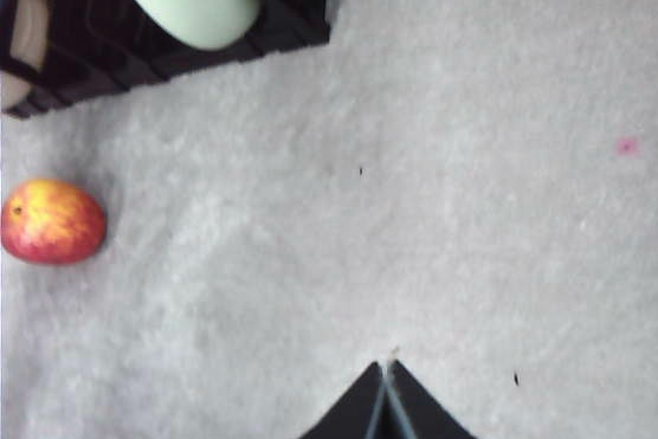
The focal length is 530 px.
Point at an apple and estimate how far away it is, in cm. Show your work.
Location: (53, 221)
Opposite edges: (53, 179), (53, 265)
Size in the image = 265 - 179 = 86 px
Real size: about 7.0 cm
Distance from the camera = focal length * real size / size in the image = 530 * 7.0 / 86 = 43.1 cm
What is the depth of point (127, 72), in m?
0.454
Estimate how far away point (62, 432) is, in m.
0.462
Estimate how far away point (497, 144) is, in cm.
30.4
